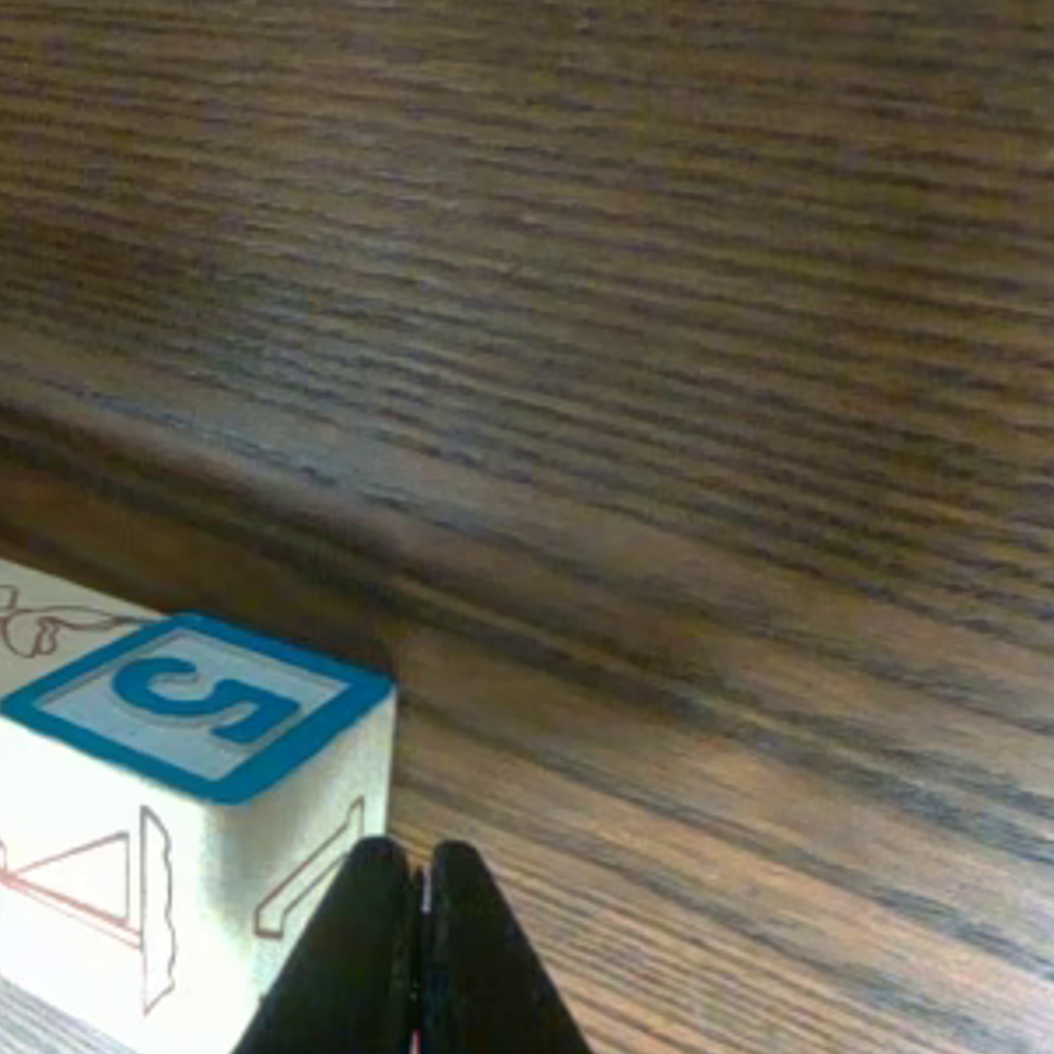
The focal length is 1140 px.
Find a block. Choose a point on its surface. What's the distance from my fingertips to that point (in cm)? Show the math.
Where the fingertips would meet: at (407, 897), depth ≈ 9.5 cm
Block: at (183, 758), depth ≈ 10.4 cm
Ahead = object depth − fingertip depth = 10.4 − 9.5 = 0.9 cm
Right of the fingertips ≈ -2.0 cm
Down from the fingertips ≈ -0.9 cm
Straight-line distance = √(ahead² + right² + down²) = √(0.9² + (-2.0)² + (-0.9)²) = 2.4 cm
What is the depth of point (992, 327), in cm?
8.9
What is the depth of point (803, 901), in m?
0.106
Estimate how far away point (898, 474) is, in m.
0.094
